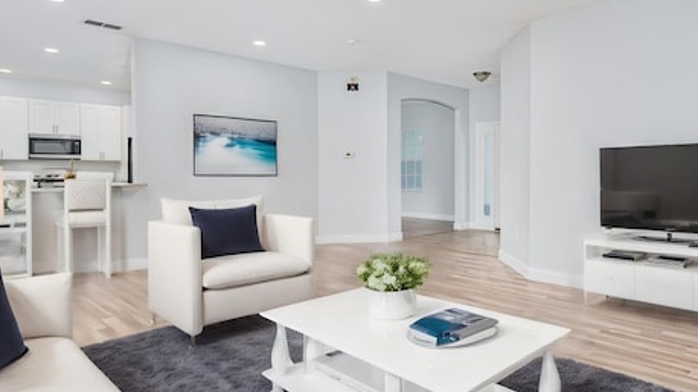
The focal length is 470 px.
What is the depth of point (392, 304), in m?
2.13
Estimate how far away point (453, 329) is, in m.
1.89
